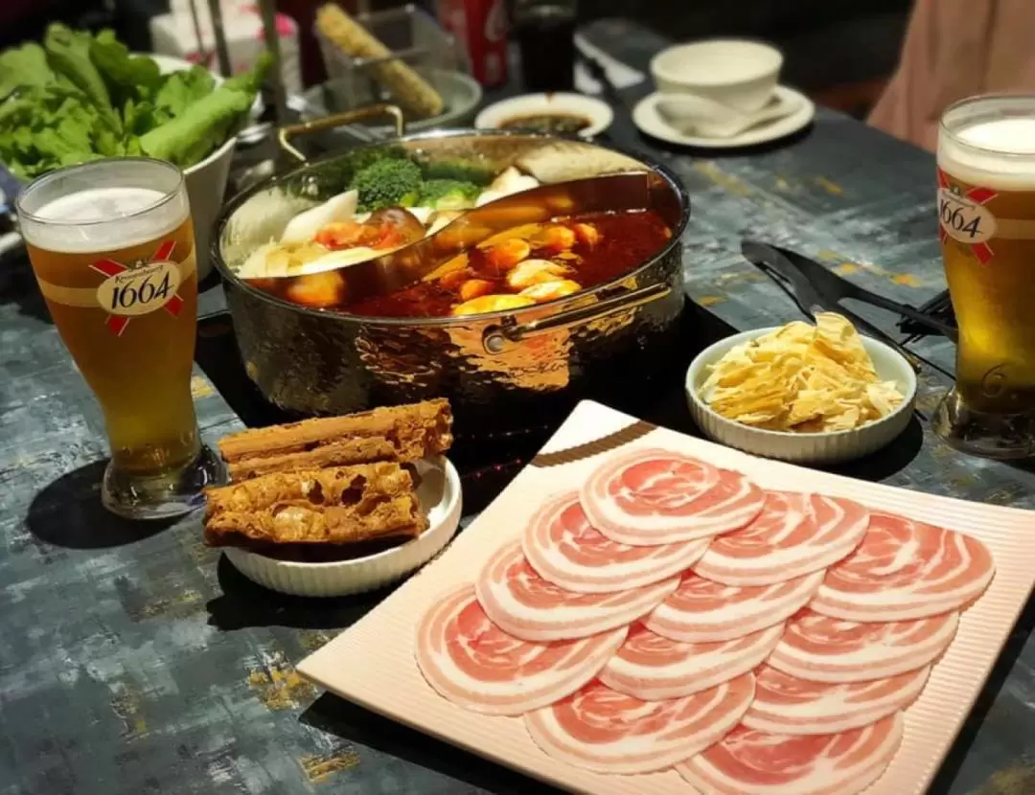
please estimate depth for the white ceramic bowl at column 371, row 565
Answer in millimetres. No need to be exact. Answer in a sentence.
Answer: The picture puts the white ceramic bowl at column 371, row 565 at a depth of 879 mm.
Depth estimate for the tall pilsner glass at column 128, row 320, please. Answer in millimetres. No need to be exact. Answer in a sentence.
Answer: From the viewpoint of this photo, the tall pilsner glass at column 128, row 320 is 916 mm away.
How far is the black serving tong at column 825, row 291 from where the picture was taken? Answer in millimetres. No need to be exact. Answer in a sentence.
Answer: The camera is separated from the black serving tong at column 825, row 291 by 1119 mm.
For this image, determine the depth of the stainless steel pot at column 453, row 349. Answer in millimetres. No need to be exact. Answer in a sentence.
Answer: The z-distance from the camera to the stainless steel pot at column 453, row 349 is 945 mm.
Find which of the spot at pixel column 328, row 290 and the spot at pixel column 618, row 628 lies farther from the camera. Answer in a sentence.
Answer: Measured from the camera, the farther of the spot at pixel column 328, row 290 and the spot at pixel column 618, row 628 is the spot at pixel column 328, row 290.
